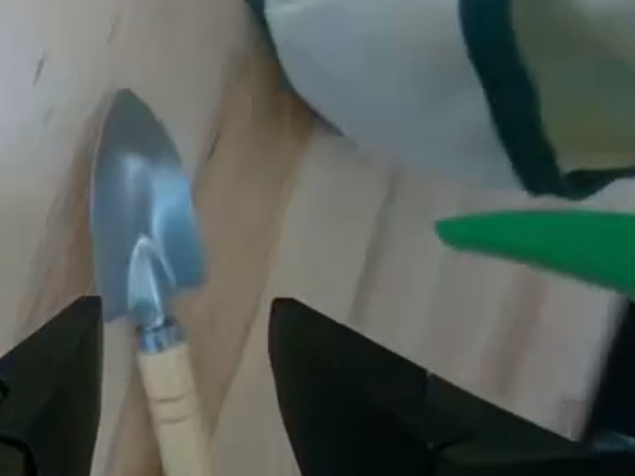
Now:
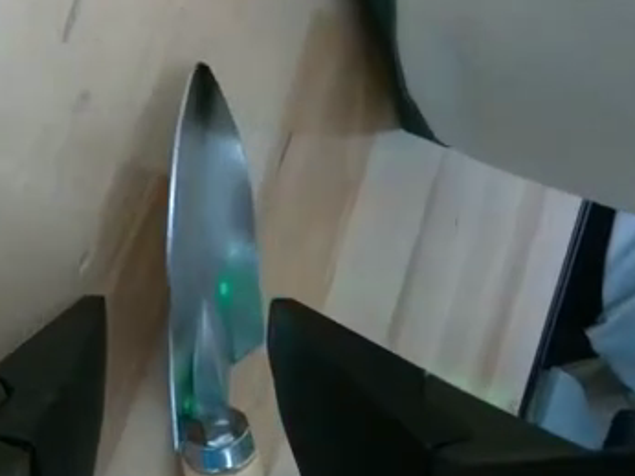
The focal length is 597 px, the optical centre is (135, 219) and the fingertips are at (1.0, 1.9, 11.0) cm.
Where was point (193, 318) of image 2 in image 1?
[127, 251]
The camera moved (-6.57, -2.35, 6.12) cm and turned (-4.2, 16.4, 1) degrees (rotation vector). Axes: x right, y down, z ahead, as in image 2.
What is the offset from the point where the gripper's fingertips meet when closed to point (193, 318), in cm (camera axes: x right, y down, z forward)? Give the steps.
Match in image 1: (127, 251)
Lens distortion: small
With the camera's turn undone = (127, 251) rotated by (4.2, -16.4, -1) degrees = (-49, 209)
Disparity in x = -49 − 193 = -242 px
Pixels from centre = -49 − 135 = -184 px
Depth = (focal length × move right − pixels from centre × move ahead) ÷ disparity = (597 × (-6.57) − (-184) × 6.12) ÷ (-242) = (-3922.29 − (-1126.08)) ÷ (-242) = -2796.21 ÷ (-242) = 11.6 cm
Right of the camera = (x − centre x) × depth ÷ focal length = (193 − 135) × 11.6 ÷ 597 = 1.1 cm
Down from the camera = (y − centre y) × depth ÷ focal length = (318 − 219) × 11.6 ÷ 597 = 1.9 cm
From the fingertips = (right, down, depth) − fingertips = (1.1, 1.9, 11.6) − (1.0, 1.9, 11.0) = (0.1, 0.0, 0.6) cm
Between the fingers? maybe
